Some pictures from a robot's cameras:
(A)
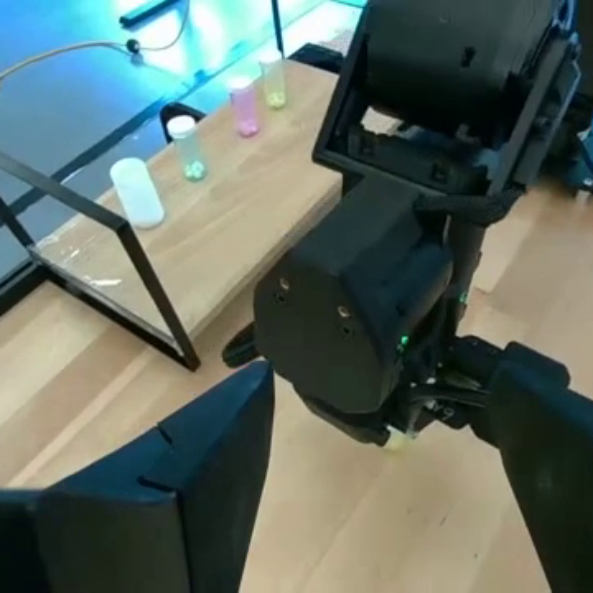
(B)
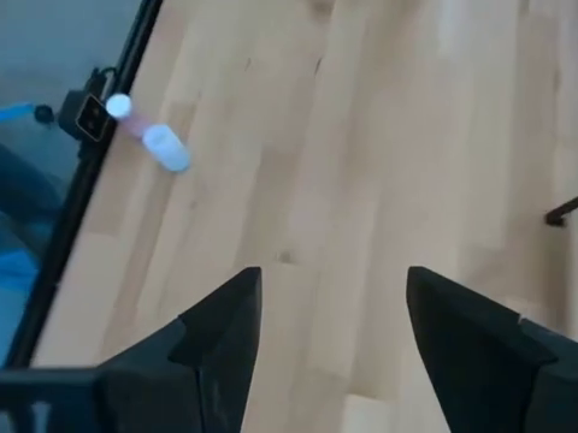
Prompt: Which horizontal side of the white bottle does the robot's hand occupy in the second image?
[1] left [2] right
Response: 2

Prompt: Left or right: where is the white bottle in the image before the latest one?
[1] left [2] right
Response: 1

